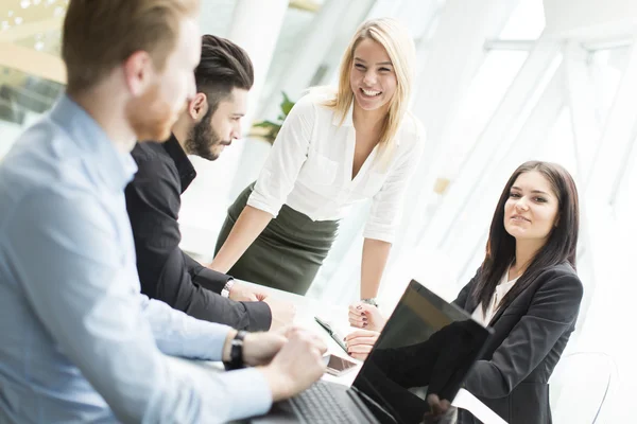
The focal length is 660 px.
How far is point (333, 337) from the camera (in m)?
2.141
